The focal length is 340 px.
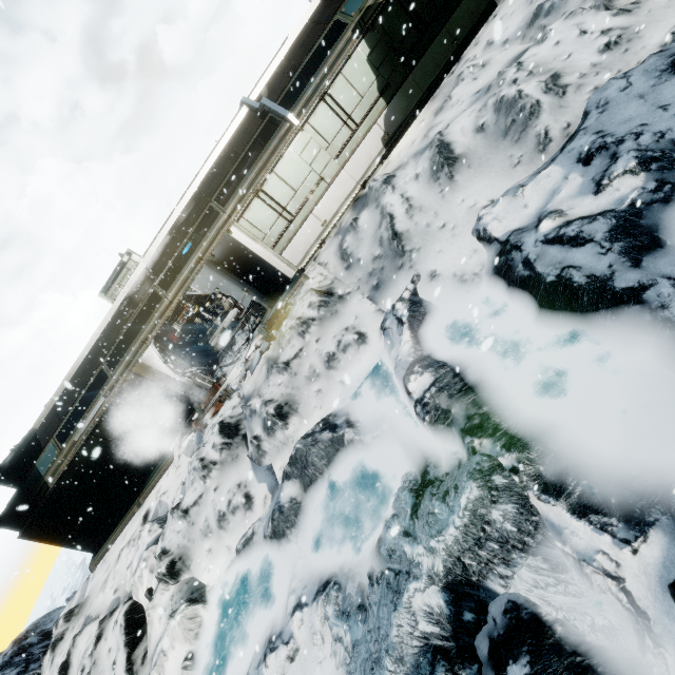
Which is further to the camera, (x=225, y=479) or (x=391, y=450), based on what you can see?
(x=225, y=479)

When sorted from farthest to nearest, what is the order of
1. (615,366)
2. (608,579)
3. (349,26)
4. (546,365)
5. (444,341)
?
(349,26) > (444,341) > (546,365) > (615,366) > (608,579)

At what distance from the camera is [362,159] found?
37.9 feet

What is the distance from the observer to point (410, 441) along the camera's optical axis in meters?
5.89

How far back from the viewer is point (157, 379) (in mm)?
11938

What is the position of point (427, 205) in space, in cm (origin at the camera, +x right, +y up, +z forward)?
(225, 330, 842)

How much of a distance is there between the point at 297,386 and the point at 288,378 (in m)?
0.41

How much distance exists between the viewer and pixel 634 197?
4.71 metres

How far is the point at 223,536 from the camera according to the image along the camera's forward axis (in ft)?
27.7

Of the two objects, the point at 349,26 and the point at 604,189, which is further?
the point at 349,26

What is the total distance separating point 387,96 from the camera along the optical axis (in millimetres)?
11102

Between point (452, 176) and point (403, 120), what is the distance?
4.86 metres

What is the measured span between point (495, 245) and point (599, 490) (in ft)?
15.1

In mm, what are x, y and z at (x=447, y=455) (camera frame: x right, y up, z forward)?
(1697, -1810, 5195)

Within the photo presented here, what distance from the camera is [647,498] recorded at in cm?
324

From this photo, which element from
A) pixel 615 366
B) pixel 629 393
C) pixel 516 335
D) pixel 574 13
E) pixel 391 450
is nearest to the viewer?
pixel 629 393

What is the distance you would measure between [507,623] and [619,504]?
1635 millimetres

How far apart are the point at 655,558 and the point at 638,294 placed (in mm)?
2858

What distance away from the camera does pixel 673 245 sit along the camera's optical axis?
4.18 m

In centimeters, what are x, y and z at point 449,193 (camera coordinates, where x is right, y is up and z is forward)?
(270, 346, 812)

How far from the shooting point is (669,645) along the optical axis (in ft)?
9.02

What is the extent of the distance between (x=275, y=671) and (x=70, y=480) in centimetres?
1146

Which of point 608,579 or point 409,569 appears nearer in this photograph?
point 608,579
